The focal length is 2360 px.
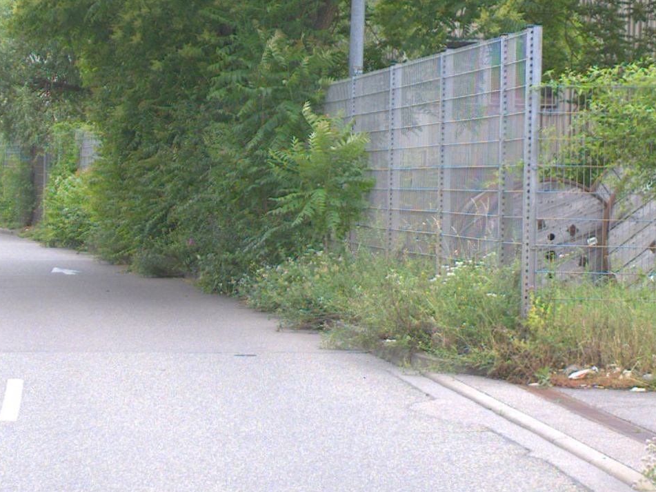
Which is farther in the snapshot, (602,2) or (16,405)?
(602,2)

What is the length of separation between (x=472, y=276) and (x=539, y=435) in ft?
15.4

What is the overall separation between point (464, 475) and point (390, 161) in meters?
12.6

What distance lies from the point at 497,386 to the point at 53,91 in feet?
146

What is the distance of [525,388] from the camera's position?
1785 cm

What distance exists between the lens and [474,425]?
601 inches

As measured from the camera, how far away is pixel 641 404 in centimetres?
1669

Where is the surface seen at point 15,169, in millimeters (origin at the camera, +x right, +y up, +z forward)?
(-9319, 2264, 70195)

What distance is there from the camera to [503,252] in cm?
1958

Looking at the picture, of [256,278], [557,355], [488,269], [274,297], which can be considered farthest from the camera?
[256,278]

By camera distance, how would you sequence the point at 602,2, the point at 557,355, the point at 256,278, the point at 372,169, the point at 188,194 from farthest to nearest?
the point at 602,2 → the point at 188,194 → the point at 256,278 → the point at 372,169 → the point at 557,355

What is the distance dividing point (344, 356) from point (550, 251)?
3.77m

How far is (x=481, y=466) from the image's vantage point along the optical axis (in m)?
13.1

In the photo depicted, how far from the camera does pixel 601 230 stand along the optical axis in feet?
70.1

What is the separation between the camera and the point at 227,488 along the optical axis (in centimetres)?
1209

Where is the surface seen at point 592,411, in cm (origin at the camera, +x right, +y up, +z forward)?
(181, -112, 1621)

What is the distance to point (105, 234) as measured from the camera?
4738cm

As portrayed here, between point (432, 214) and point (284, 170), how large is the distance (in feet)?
18.4

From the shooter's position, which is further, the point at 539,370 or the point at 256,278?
the point at 256,278

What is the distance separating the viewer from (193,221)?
3516 cm

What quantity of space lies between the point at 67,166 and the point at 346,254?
114 feet

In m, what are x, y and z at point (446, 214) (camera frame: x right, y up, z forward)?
(1.11, 0.29, 22.13)

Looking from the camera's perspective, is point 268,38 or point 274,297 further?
point 268,38
